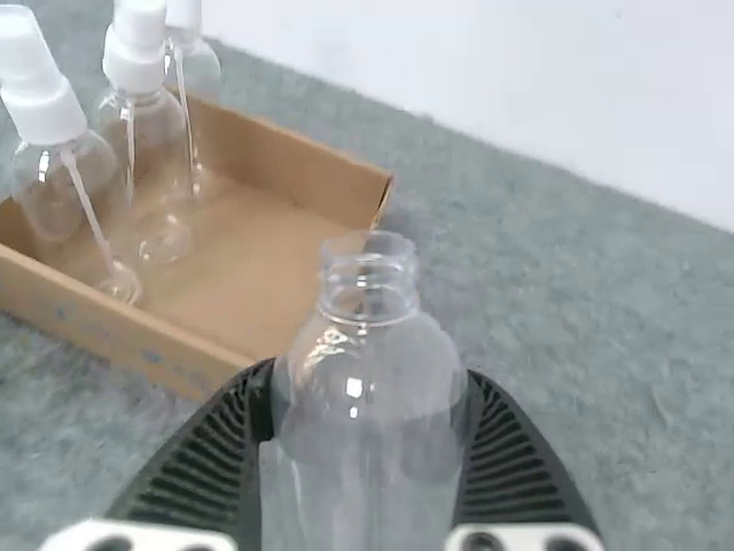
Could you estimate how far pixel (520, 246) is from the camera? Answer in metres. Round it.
0.40 m
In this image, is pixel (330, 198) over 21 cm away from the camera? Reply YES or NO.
YES
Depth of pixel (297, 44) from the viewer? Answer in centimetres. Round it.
47 cm
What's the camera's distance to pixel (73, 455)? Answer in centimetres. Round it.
23 cm
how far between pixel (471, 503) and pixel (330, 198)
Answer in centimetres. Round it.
29 cm
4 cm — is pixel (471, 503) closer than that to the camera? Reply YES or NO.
NO
